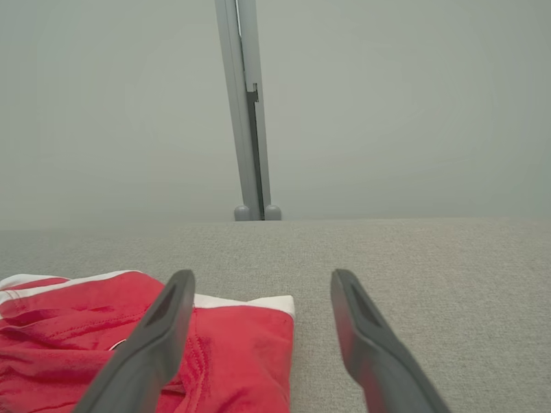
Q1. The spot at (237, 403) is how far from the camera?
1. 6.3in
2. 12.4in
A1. 1

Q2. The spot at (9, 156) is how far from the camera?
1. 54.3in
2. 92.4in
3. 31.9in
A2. 3

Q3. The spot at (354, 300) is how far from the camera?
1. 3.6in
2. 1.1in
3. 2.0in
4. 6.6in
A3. 1

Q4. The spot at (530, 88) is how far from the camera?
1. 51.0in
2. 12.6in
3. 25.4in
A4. 3

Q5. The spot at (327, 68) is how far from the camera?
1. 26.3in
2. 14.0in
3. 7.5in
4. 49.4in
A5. 1

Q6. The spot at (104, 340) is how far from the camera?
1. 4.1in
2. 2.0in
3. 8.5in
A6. 3

